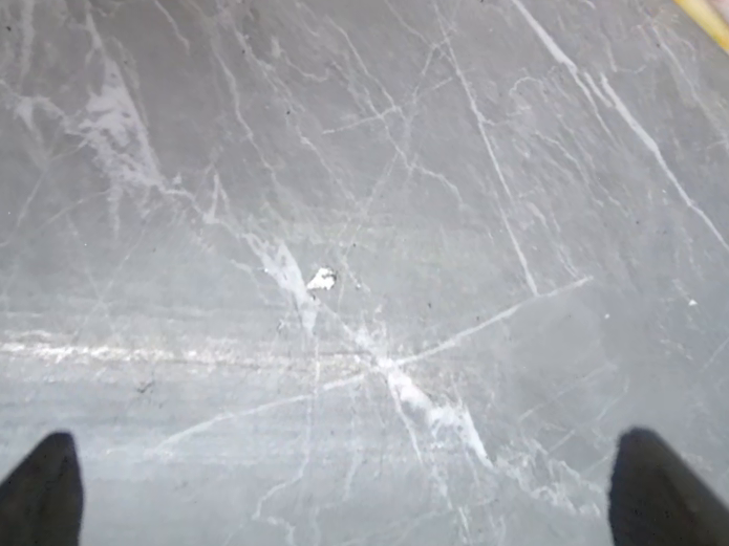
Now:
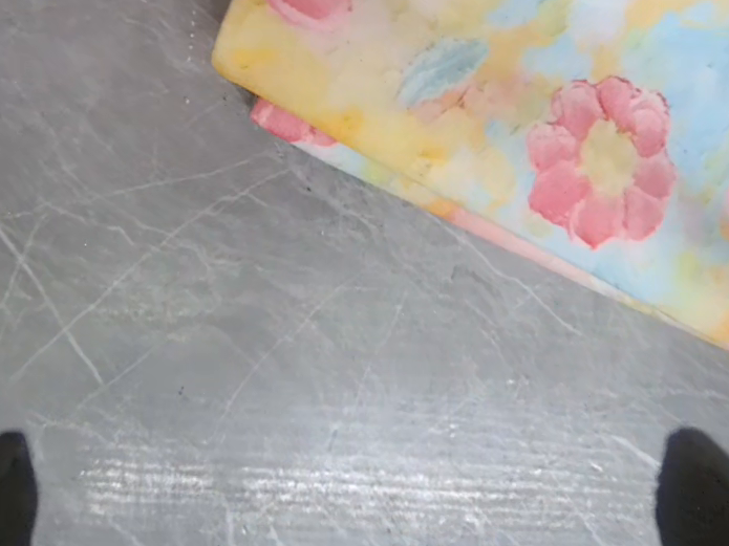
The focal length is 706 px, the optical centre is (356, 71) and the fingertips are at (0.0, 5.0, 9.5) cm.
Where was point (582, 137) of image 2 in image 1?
out of view
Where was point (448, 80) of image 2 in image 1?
out of view
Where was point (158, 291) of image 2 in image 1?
out of view
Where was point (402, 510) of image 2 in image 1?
[262, 30]
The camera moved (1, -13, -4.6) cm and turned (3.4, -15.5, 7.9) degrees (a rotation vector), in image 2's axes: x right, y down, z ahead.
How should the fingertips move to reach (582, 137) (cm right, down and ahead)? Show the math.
Match in image 1: out of view, so can't triangulate
Estimated depth ≈ 20.2 cm
Right of the camera = (x − centre x) × depth ÷ focal length = (582 − 356) × 20.2 ÷ 706 = 6.5 cm
Down from the camera = (y − centre y) × depth ÷ focal length = (137 − 71) × 20.2 ÷ 706 = 1.9 cm
From the fingertips = (right, down, depth) − fingertips = (6.5, 1.9, 20.2) − (0.0, 5.0, 9.5) = (6.5, -3.1, 10.7) cm
Is that point where the fingertips would close? no
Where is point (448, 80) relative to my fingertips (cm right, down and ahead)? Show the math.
Match in image 1: out of view, so can't triangulate
Estimated depth ≈ 19.7 cm
Right of the camera = (x − centre x) × depth ÷ focal length = (448 − 356) × 19.7 ÷ 706 = 2.6 cm
Down from the camera = (y − centre y) × depth ÷ focal length = (80 − 71) × 19.7 ÷ 706 = 0.3 cm
From the fingertips = (right, down, depth) − fingertips = (2.6, 0.3, 19.7) − (0.0, 5.0, 9.5) = (2.6, -4.7, 10.2) cm
Is that point where the fingertips would close? no
